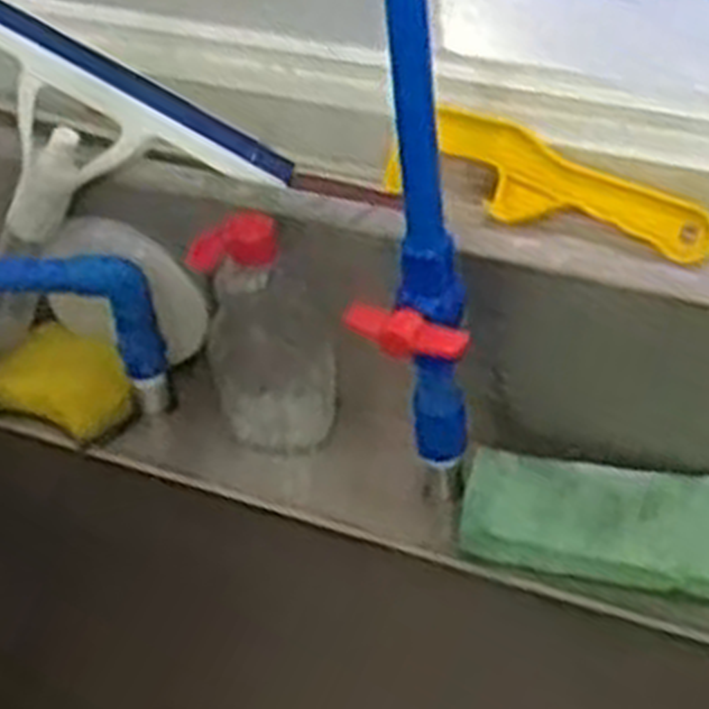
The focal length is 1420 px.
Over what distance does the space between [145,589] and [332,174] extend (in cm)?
50.4

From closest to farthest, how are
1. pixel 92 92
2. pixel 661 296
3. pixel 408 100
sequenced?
pixel 408 100 < pixel 661 296 < pixel 92 92

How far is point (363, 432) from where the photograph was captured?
88.0cm

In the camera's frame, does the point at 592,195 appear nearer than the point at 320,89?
Yes

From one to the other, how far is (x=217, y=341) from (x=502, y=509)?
20.0 centimetres

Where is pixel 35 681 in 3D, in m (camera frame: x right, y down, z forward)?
(-0.274, 0.280, 1.284)

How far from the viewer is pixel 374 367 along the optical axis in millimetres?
863

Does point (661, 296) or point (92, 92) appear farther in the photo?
point (92, 92)

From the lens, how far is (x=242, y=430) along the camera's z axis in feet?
2.972

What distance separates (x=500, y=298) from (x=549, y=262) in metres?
0.040

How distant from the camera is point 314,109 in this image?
873 mm

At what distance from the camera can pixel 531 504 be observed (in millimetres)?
787

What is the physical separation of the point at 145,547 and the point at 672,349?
59.1 cm

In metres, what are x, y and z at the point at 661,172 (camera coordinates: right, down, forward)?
(0.171, -0.101, 0.773)

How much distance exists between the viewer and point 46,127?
2.803ft

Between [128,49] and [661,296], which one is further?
[128,49]

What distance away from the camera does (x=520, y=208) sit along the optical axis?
2.668 feet

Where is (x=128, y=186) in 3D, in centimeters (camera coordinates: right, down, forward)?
(-13.8, -10.4, 87.7)

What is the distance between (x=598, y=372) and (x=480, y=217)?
0.112 m

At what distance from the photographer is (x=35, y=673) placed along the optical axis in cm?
127.4

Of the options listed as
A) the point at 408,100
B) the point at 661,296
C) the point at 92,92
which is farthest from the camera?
the point at 92,92

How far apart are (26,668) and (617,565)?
27.07 inches

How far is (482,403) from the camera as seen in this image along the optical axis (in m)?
0.828
